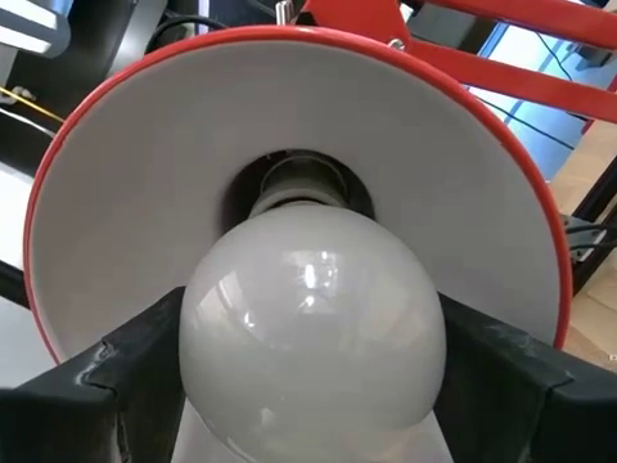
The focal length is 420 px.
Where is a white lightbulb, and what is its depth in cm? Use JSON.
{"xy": [315, 327], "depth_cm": 7.4}
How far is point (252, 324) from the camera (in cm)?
7.6
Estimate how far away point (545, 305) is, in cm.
10.3
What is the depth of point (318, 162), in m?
0.120
